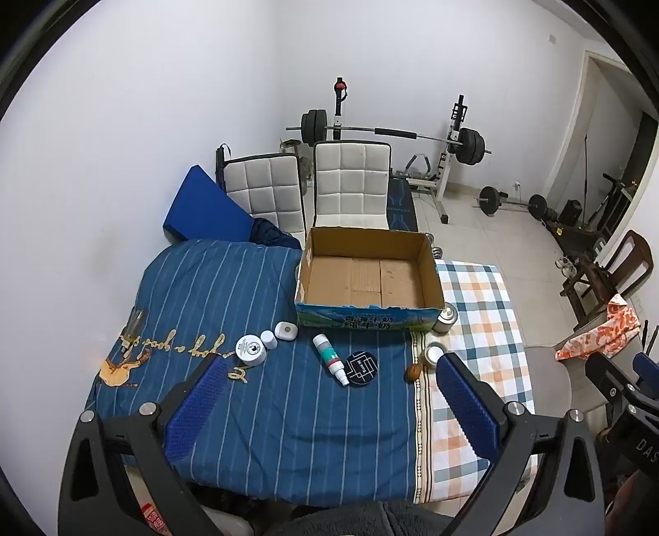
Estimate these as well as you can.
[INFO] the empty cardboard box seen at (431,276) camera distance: 628 mm
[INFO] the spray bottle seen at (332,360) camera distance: 549 mm
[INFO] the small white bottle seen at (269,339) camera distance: 566 mm
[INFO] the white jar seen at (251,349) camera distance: 551 mm
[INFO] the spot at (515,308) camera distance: 1488 mm
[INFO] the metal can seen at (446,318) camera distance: 589 mm
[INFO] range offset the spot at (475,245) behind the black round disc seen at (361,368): 1345 mm
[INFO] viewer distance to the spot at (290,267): 743 mm
